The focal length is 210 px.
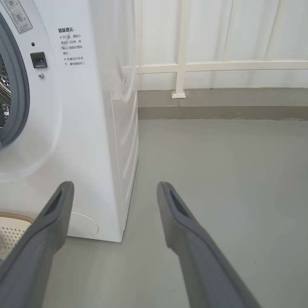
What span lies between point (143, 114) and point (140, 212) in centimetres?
57.4

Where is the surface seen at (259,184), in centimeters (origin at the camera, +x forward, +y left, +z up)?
(74.2, -32.7, -9.5)

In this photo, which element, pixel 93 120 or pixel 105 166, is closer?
pixel 93 120

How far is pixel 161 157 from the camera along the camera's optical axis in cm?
85.0

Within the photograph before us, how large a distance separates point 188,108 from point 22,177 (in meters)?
0.833

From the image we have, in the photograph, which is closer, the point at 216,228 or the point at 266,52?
the point at 216,228

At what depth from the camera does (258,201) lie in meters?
0.683

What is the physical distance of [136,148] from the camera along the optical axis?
0.769 metres

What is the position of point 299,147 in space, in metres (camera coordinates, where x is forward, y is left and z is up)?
(0.897, -0.533, 0.023)

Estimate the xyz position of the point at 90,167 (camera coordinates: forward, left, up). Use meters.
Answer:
(0.383, 0.117, -0.026)

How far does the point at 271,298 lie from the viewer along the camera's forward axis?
0.472 metres

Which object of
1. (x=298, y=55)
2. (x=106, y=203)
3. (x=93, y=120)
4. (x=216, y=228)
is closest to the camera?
(x=93, y=120)

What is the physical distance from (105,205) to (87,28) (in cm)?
33.5

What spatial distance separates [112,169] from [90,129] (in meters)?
0.092

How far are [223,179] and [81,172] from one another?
0.515 meters

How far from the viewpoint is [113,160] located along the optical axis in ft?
1.283

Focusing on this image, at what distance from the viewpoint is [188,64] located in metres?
1.048

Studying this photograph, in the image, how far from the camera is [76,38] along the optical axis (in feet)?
0.833

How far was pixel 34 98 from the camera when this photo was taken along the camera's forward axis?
1.060 ft

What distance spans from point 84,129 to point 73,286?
0.376m

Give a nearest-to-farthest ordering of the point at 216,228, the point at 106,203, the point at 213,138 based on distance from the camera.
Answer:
the point at 106,203 → the point at 216,228 → the point at 213,138

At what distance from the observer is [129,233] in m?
0.577
